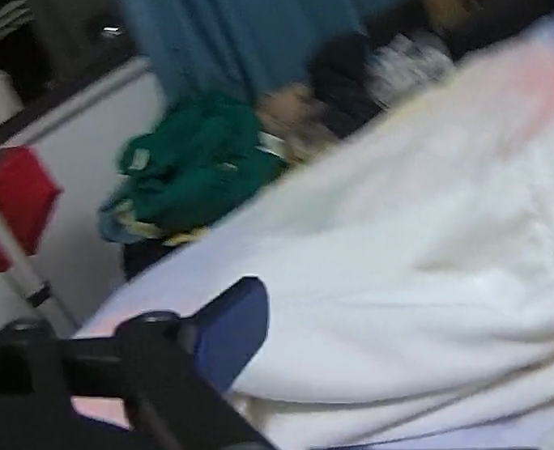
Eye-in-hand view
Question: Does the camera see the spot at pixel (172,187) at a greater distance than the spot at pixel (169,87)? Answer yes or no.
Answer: no

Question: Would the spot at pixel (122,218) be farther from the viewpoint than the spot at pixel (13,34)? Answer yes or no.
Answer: no

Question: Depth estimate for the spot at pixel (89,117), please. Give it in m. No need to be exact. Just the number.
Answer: 1.8

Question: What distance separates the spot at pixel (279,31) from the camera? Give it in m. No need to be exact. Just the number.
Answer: 1.8

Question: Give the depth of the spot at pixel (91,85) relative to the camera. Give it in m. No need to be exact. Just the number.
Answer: 1.8

